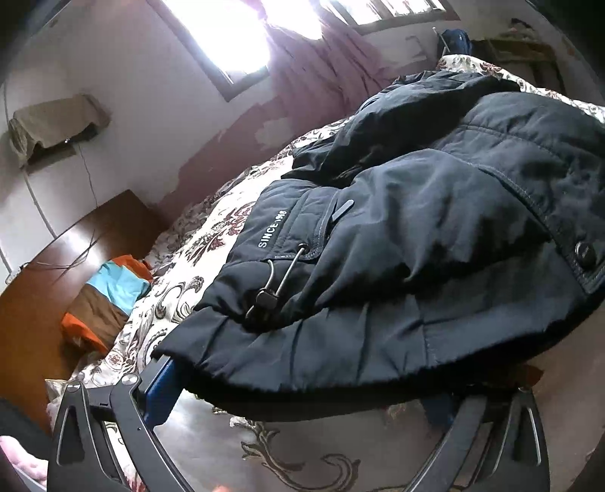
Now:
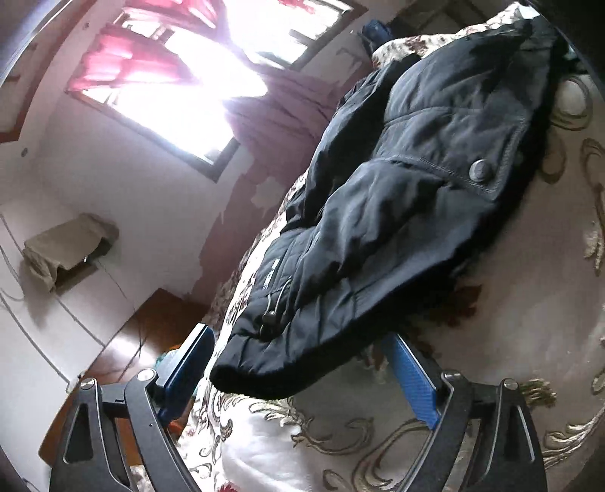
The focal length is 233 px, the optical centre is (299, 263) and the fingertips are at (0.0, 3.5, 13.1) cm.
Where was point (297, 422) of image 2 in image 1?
[253, 428]
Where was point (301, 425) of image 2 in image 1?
[257, 435]
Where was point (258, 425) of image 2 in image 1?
[201, 417]
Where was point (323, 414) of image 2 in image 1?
[294, 433]
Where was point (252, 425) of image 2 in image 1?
[193, 415]
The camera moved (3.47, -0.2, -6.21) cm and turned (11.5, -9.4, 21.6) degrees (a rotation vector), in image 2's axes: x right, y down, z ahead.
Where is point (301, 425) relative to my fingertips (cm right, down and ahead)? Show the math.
In image 1: (257, 435)
Lens distortion: too large to triangulate
Depth by eye ≈ 15.0 cm
Right of the camera ≈ 0.1 cm
Down from the camera ≈ 12.7 cm
From the fingertips = (right, down, depth) - fingertips = (0.1, 12.7, 15.0) - (0.0, 3.5, 13.1) = (0.1, 9.2, 1.9) cm
If I closed now, would that point be between the fingertips? no
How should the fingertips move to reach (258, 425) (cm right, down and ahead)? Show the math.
In image 1: (201, 417)
Lens distortion: noticeable, but triangulation still works here
With the camera's turn undone = (201, 417) rotated by (-11.5, 9.4, -21.6) degrees = (310, 511)
Shift in y = 511 - 425 = 86 px
Pixels from centre = 511 - 263 = 248 px
Depth = (focal length · move down - pixels from centre · move ahead) / shift = (233 · (-0.2) - 248 · (-6.21)) / 86 = (-46.6 - (-1540.08)) / 86 = 1493.48 / 86 = 17.4 cm
Right of the camera ≈ -3.7 cm
Down from the camera ≈ 14.9 cm
From the fingertips = (right, down, depth) - fingertips = (-3.7, 14.9, 17.4) - (0.0, 3.5, 13.1) = (-3.7, 11.4, 4.3) cm
If I closed now, would that point be between the fingertips? no
